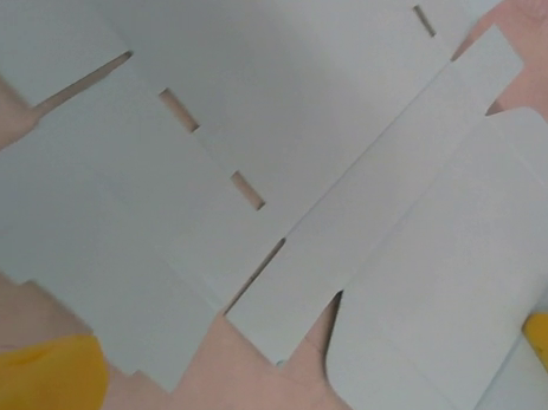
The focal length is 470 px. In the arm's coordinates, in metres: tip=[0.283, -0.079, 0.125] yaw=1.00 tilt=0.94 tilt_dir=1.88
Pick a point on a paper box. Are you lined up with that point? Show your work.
Paper box: at (316, 135)
Spot straight below the gripper: (143, 326)
Offset right in the image ≈ 0.080 m
Offset up in the image ≈ 0.090 m
Image right, in the arm's axes = (cos(yaw), sin(yaw)) = (cos(1.00), sin(1.00)) = (0.540, 0.841)
Image up, in the arm's axes = (-sin(yaw), cos(yaw)) = (-0.841, 0.540)
Move = offset right × image right + offset up × image up = 0.080 × (0.540, 0.841) + 0.090 × (-0.841, 0.540) = (-0.032, 0.116) m
New position = tip + move = (0.283, -0.079) + (-0.032, 0.116) = (0.251, 0.037) m
Length of the move = √((-0.032)² + 0.116²) = 0.120 m
Lined up (within 0.02 m)? 0.120 ≥ 0.02, so no
